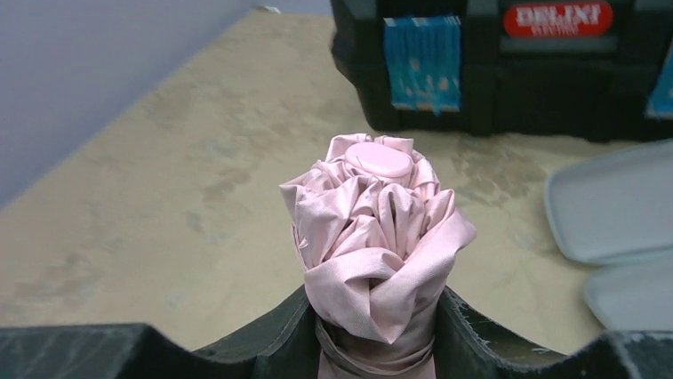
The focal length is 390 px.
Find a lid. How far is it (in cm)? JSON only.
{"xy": [650, 202], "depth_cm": 32.9}
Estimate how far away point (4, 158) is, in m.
0.503
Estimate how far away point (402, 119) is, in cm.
42.6
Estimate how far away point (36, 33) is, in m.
0.501
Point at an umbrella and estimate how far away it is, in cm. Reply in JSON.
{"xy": [383, 230], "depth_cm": 10.9}
